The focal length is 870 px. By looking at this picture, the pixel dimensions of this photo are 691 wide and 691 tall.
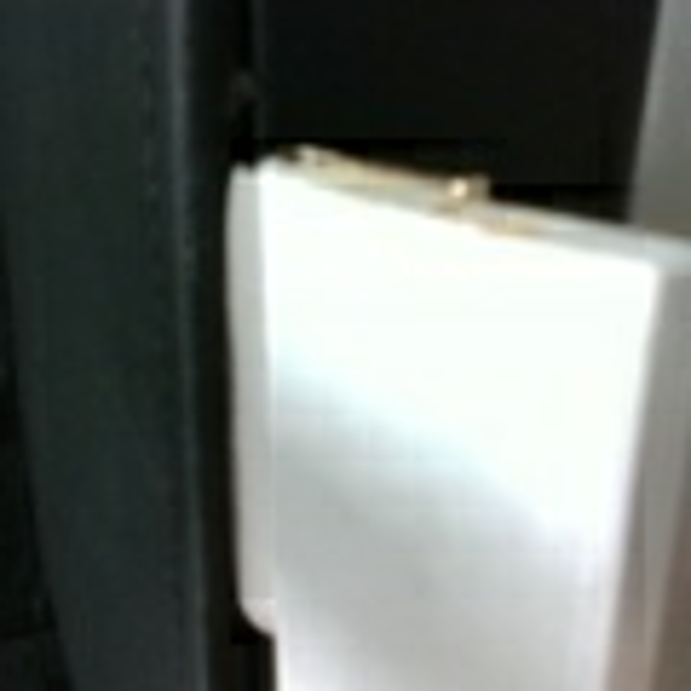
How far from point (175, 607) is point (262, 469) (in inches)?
0.97

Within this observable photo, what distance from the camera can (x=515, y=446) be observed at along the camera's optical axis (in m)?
0.044

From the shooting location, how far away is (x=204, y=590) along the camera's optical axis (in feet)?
0.272

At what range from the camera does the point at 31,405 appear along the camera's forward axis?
20.2 cm

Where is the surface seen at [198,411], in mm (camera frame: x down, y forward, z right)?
(3, 76, -15)

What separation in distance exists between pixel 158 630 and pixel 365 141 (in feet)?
0.196

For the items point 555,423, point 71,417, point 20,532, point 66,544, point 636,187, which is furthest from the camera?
point 20,532

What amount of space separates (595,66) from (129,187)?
43 millimetres

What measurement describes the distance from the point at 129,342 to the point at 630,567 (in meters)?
0.060

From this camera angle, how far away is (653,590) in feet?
0.143

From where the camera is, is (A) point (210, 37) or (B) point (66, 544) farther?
(B) point (66, 544)

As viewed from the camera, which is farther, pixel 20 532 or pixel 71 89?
pixel 20 532

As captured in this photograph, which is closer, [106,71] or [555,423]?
[555,423]

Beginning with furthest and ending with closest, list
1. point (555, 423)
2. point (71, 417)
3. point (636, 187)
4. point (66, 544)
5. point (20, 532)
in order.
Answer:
point (20, 532) → point (66, 544) → point (71, 417) → point (636, 187) → point (555, 423)

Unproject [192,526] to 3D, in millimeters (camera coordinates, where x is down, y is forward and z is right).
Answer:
(14, 80, -17)

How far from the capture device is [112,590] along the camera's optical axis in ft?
0.407

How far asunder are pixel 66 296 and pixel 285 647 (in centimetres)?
6.9

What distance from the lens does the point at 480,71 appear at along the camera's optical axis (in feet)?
0.245

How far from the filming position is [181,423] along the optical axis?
77mm

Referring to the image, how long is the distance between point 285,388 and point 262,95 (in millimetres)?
24

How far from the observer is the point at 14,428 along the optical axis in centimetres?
41.2

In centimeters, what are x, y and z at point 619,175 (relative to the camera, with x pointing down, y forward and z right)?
(-1.9, 8.5, 2.4)

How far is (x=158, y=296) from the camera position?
76 millimetres
